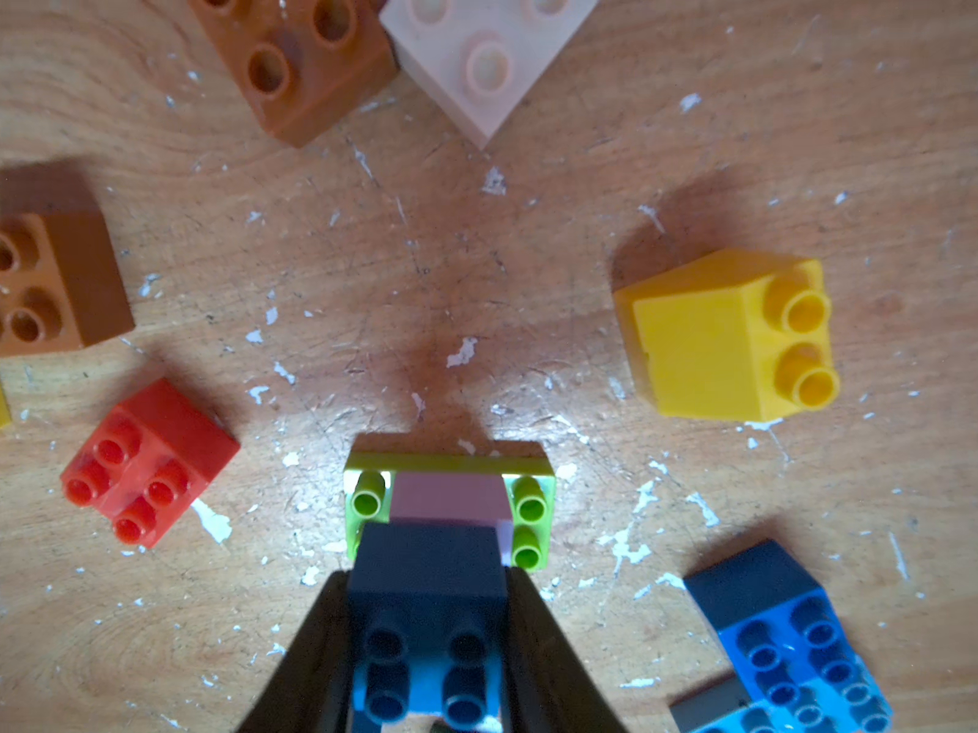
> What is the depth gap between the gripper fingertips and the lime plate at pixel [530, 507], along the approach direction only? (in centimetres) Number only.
2.9
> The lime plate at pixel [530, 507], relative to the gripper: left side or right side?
right
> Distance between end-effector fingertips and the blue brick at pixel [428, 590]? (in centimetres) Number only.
2.5
